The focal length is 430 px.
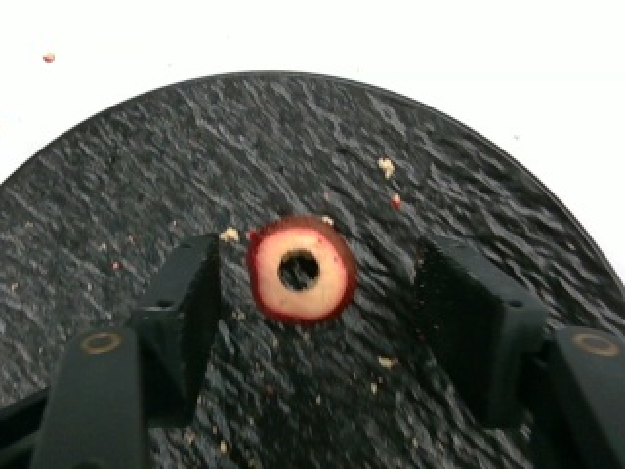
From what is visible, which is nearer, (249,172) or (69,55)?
(249,172)

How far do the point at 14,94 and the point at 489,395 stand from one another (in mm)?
181

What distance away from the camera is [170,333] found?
0.219 ft

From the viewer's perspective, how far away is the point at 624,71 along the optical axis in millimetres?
150

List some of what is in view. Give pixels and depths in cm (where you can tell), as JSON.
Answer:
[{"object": "plate", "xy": [112, 196], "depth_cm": 12.6}, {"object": "cored fruit ring", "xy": [301, 270]}]

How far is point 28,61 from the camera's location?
0.504ft

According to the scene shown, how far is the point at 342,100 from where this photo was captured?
12.6cm

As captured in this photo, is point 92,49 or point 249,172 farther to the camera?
point 92,49

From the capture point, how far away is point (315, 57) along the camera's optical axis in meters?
0.15

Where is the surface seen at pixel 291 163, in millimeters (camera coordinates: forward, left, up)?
(128, 6, 22)

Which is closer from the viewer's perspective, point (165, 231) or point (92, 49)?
point (165, 231)

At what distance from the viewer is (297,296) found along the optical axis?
10.9 centimetres

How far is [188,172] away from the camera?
0.13 meters

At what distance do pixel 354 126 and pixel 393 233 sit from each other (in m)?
0.03

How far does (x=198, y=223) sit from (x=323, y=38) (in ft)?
0.27

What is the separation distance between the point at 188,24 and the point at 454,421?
16.0 centimetres

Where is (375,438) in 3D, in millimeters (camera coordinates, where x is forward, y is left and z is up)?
(121, -18, -57)

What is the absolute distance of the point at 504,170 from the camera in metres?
0.12
